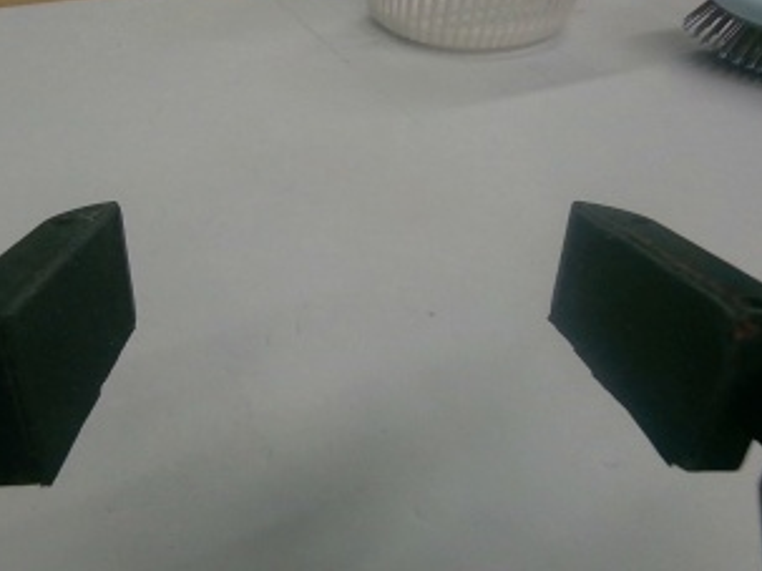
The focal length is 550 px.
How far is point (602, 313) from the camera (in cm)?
9.0
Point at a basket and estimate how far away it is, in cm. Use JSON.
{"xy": [476, 1], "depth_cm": 28.6}
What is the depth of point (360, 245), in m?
0.19
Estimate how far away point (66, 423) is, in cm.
7.8
